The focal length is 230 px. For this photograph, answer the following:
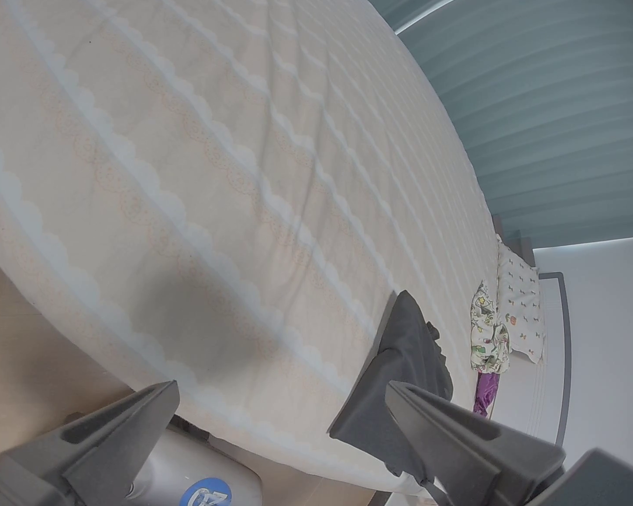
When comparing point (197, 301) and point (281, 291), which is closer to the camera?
point (197, 301)

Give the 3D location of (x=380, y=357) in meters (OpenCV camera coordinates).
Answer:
(0.073, 0.112, 0.231)

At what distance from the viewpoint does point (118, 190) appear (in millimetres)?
109

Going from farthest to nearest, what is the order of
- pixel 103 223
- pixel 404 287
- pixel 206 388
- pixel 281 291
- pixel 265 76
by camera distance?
pixel 404 287 → pixel 265 76 → pixel 281 291 → pixel 206 388 → pixel 103 223

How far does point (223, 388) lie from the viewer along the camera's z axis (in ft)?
0.44

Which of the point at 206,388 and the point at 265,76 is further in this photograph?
the point at 265,76

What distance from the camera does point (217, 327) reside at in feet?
0.46

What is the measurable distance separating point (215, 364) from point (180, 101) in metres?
0.21

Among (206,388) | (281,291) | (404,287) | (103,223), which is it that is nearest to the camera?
(103,223)

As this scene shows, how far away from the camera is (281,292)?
0.18 m

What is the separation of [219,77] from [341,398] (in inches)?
13.36

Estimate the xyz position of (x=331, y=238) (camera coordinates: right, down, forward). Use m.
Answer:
(0.015, -0.014, 0.232)

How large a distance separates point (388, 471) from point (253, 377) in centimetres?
32.8

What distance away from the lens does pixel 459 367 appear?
503 mm

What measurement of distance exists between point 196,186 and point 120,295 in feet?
0.30

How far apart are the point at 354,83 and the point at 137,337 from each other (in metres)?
0.46

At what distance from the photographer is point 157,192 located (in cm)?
12.7

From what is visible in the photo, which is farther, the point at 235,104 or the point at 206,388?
the point at 235,104

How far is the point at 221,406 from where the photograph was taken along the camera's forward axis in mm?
132

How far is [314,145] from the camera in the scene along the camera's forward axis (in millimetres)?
240

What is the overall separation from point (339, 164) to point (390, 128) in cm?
21.5

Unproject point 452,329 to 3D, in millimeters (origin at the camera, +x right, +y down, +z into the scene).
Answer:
(316, 165, 469)

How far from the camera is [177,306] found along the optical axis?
0.12m
